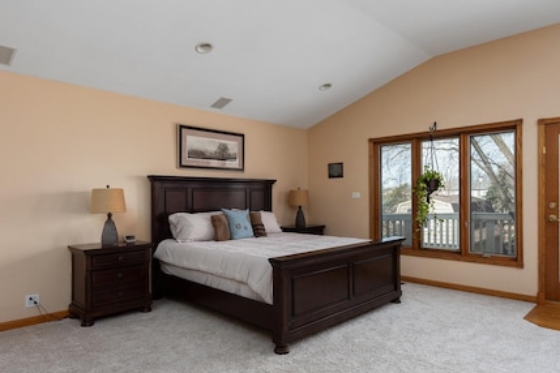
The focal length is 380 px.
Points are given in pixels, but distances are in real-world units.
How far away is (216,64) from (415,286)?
12.4ft

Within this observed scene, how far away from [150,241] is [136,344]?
1.53 metres

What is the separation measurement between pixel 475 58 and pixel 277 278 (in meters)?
3.78

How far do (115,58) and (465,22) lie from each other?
12.0ft

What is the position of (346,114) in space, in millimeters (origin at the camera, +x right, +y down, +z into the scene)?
(1049, -1142, 5999)

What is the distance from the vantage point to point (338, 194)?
6096 millimetres

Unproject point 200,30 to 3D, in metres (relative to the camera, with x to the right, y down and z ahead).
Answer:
(-0.76, -1.48, 3.57)

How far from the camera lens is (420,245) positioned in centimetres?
529

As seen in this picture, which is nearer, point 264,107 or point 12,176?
point 12,176

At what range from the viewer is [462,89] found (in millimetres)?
4822

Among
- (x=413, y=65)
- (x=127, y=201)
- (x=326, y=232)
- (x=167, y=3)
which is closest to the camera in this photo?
(x=167, y=3)

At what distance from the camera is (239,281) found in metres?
3.30

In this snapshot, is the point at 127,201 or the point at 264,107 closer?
the point at 127,201

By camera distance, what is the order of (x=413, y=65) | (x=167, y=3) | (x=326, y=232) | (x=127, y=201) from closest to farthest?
(x=167, y=3) → (x=127, y=201) → (x=413, y=65) → (x=326, y=232)

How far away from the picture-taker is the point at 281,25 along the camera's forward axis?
3.76 m

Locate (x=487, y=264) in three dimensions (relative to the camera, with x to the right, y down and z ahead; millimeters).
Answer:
(2532, 953, 4632)

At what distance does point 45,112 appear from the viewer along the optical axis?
3673mm

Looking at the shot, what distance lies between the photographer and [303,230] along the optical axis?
18.7 ft

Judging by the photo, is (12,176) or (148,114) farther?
(148,114)

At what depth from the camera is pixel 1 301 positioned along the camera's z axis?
3385mm

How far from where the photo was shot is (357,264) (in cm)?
369

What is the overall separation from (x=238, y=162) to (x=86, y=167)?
210cm

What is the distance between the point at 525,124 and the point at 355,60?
81.7 inches
